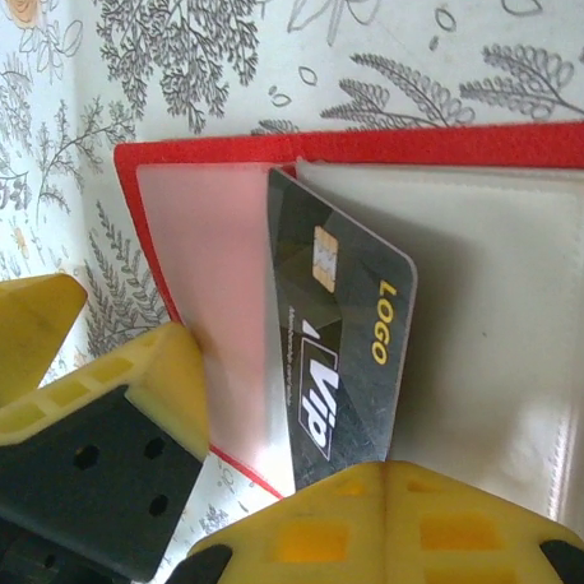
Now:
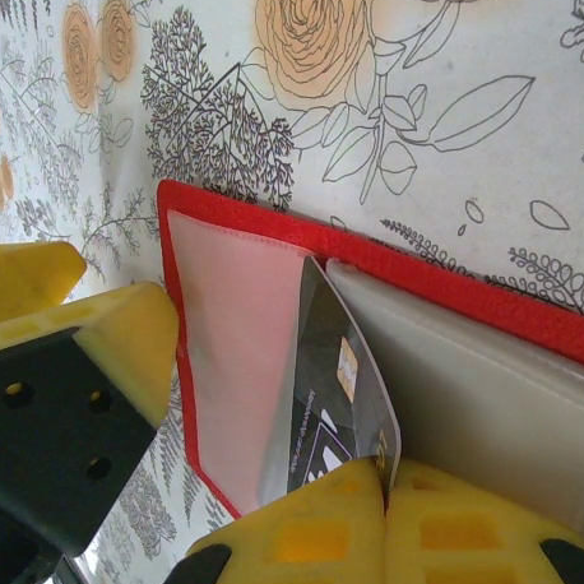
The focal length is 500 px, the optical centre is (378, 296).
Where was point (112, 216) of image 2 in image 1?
[70, 136]
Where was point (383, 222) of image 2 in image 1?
[353, 58]
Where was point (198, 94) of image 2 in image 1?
out of view
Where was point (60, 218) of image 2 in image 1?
[14, 156]
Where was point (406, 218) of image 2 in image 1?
[376, 47]
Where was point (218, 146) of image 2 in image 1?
[176, 24]
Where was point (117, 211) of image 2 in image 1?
[75, 129]
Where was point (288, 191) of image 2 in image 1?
[254, 53]
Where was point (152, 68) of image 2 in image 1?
out of view
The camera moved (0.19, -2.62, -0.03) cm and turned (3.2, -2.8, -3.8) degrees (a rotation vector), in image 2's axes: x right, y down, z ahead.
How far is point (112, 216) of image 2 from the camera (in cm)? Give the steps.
Match in image 1: (70, 136)
Lens distortion: small
Corrected for the turn = (70, 136) rotated by (-3.2, 2.8, 3.8) degrees = (117, 152)
Shift in y = 152 - 216 = -64 px
Pixels from centre = 152 - 296 = -144 px
Depth = (focal length * move down - pixels from centre * move ahead) / shift = (500 * (-2.62) - (-144) * (-0.03)) / (-64) = (-1310 - 4.32) / (-64) = -1314.32 / (-64) = 20.5 cm
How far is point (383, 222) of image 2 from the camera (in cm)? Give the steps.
Match in image 1: (353, 58)
Lens distortion: small
Corrected for the turn = (353, 58) rotated by (-3.2, 2.8, 3.8) degrees = (392, 91)
Shift in y = 91 - 222 = -131 px
Pixels from centre = 91 - 296 = -205 px
Depth = (focal length * move down - pixels from centre * move ahead) / shift = (500 * (-2.62) - (-205) * (-0.03)) / (-131) = (-1310 - 6.15) / (-131) = -1316.15 / (-131) = 10.0 cm
